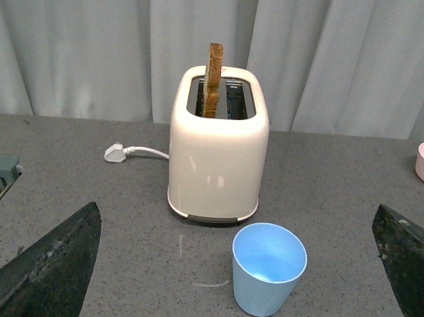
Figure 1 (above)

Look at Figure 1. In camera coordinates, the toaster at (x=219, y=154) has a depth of 0.410 m.
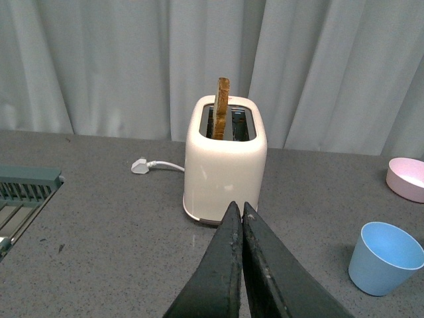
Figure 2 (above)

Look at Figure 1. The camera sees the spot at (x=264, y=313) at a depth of 0.362 m.
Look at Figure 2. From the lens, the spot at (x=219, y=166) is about 0.398 m away.
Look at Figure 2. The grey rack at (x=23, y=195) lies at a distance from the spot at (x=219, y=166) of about 0.473 m.
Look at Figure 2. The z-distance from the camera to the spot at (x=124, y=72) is 0.636 m.
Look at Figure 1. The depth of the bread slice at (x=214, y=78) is 0.393 m.
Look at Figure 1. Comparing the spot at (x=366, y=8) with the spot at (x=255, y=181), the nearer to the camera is the spot at (x=255, y=181).
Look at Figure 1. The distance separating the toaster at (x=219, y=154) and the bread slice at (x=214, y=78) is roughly 0.093 m.
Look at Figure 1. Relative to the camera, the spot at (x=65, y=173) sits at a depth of 0.563 m.
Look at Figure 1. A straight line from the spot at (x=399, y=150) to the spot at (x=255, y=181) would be 0.423 m long.
